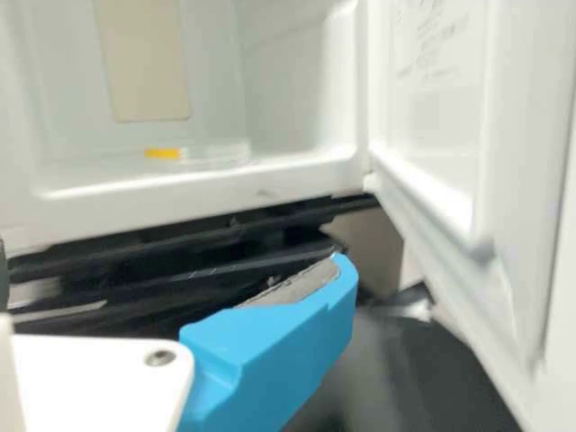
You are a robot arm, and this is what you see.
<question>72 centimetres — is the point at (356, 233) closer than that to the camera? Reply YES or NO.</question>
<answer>YES</answer>
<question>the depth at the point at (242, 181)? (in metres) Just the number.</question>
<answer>0.327</answer>
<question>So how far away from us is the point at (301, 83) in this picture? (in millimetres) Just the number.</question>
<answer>426</answer>
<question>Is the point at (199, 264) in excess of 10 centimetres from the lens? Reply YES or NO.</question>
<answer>YES</answer>
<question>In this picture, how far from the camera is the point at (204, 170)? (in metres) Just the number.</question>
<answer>0.327</answer>
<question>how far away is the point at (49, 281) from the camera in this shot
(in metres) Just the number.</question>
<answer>0.302</answer>
